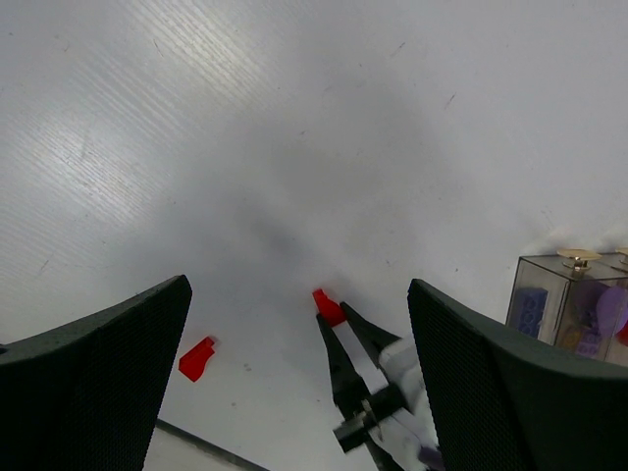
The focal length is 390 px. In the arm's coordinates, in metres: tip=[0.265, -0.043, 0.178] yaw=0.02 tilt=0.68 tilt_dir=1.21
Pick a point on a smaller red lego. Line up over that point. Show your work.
Smaller red lego: at (192, 362)
Spot straight below the gripper: (246, 209)
Offset right in the picture ~ -0.051 m
Offset up in the picture ~ -0.125 m
Picture right, in the arm's axes = (cos(yaw), sin(yaw)) = (cos(0.02), sin(0.02)) = (1.000, 0.020)
Picture up, in the arm's axes = (-sin(yaw), cos(yaw)) = (-0.020, 1.000)
Move = offset right * picture right + offset up * picture up = -0.051 * (1.000, 0.020) + (-0.125) * (-0.020, 1.000) = (-0.048, -0.126) m
Target = tip + move = (0.265, -0.043) + (-0.048, -0.126) = (0.217, -0.169) m
Distance to move = sqrt((-0.048)**2 + (-0.126)**2) = 0.135 m
Already lined up (within 0.02 m)? 0.135 >= 0.02, so no
